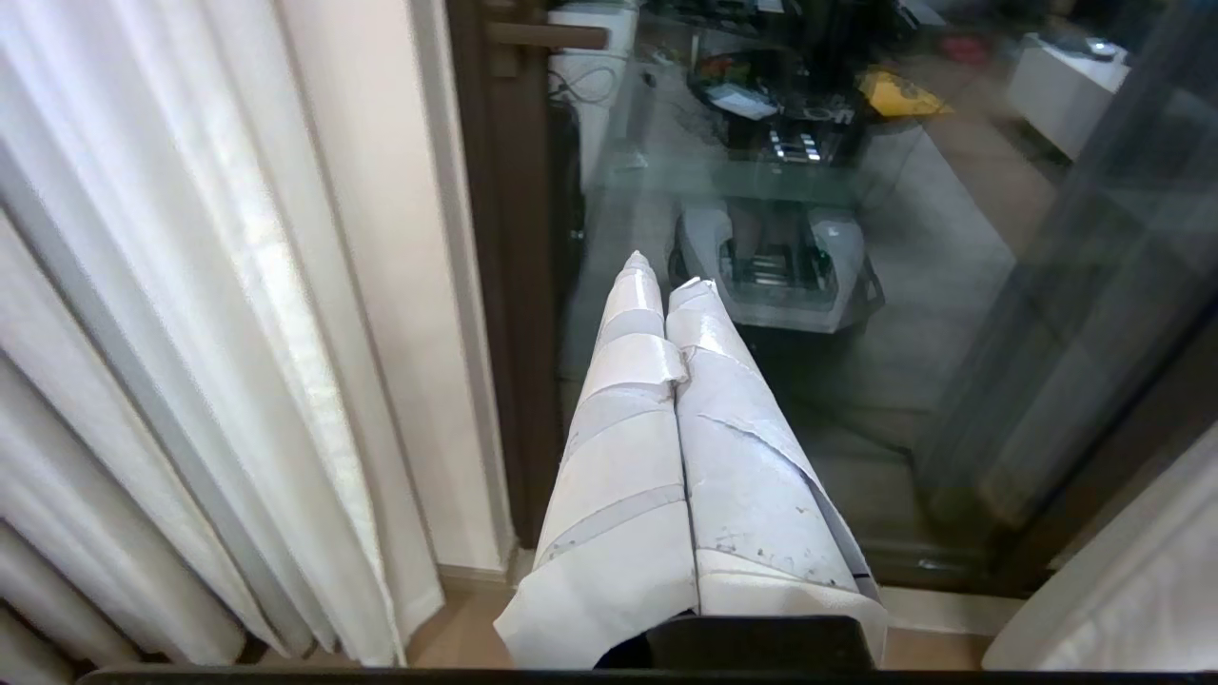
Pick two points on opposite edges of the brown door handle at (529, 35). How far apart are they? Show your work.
Actual span ≈ 11.7 cm
Edge pixels: (487, 33), (607, 39)
Apparent span = √((607 − 487)² + (39 − 33)²) = 120 px
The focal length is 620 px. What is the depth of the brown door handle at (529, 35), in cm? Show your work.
Distance = focal length × actual span ÷ apparent span = 620 × 11.7 ÷ 120 = 60.5 cm
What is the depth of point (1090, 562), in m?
0.83
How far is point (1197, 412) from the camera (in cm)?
84.5
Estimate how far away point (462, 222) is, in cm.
69.5
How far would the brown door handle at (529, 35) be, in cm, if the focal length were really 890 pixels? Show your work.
Distance = focal length × actual span ÷ apparent span = 890 × 11.7 ÷ 120 = 86.8 cm
